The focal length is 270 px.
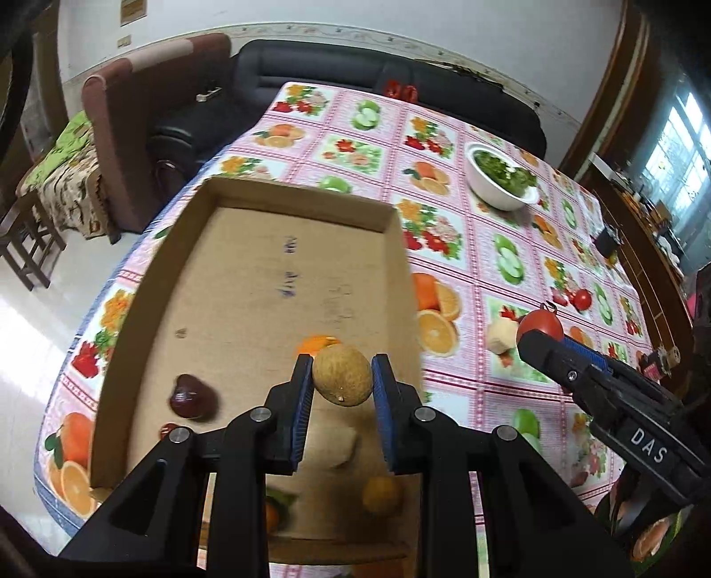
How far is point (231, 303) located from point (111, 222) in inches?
58.06

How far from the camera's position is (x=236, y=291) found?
0.716ft

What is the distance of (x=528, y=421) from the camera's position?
0.643 ft

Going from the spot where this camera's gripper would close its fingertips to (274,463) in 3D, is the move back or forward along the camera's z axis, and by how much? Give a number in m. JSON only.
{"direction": "back", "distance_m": 0.065}

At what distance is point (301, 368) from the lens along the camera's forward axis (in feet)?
0.361

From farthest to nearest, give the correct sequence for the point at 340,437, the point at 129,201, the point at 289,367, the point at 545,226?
1. the point at 129,201
2. the point at 545,226
3. the point at 289,367
4. the point at 340,437

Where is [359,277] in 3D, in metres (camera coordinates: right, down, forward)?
(0.016, -0.013, 0.252)

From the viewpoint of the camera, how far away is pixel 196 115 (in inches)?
37.60

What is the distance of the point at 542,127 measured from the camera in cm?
108.2

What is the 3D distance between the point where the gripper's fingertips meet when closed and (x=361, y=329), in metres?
0.093

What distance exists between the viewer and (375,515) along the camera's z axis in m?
0.138

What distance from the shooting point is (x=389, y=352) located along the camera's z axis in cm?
21.5

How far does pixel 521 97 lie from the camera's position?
1.027 meters

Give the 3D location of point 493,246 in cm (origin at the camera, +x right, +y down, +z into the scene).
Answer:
(20.2, -5.9, 32.3)

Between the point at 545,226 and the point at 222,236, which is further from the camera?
the point at 545,226

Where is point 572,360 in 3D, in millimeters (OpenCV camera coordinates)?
(114, 34, 97)

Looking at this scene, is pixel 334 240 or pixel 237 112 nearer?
pixel 334 240

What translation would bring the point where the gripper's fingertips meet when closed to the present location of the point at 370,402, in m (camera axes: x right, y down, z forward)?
(0.021, 0.046, 0.057)

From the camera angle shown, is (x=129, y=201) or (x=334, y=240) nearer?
(x=334, y=240)

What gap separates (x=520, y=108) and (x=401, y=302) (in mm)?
1643

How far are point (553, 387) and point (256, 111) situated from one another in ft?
5.137

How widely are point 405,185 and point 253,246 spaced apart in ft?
0.764

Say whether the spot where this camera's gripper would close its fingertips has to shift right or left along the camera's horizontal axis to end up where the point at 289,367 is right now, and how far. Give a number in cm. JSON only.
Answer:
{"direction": "left", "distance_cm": 3.8}

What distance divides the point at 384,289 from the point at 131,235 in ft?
5.047

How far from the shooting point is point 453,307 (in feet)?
0.845

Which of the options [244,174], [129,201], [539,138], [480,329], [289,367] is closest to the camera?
[289,367]

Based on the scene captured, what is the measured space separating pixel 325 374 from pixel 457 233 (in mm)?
284
